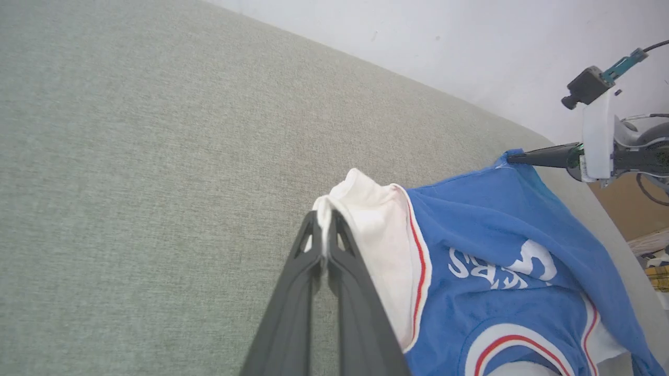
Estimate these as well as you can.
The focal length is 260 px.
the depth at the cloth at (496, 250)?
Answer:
24.4 centimeters
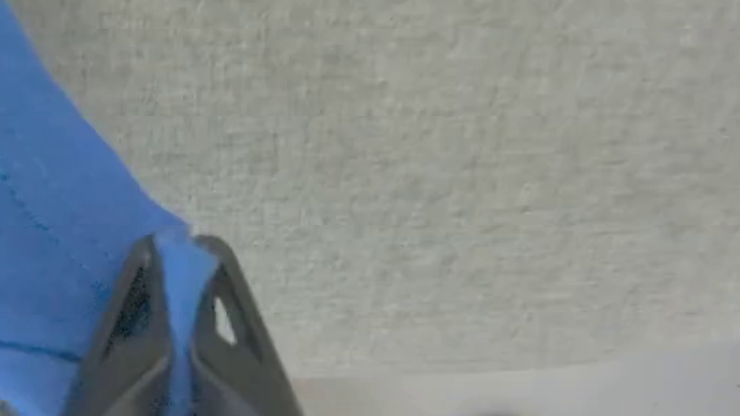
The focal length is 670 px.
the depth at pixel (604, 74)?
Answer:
17.7 centimeters
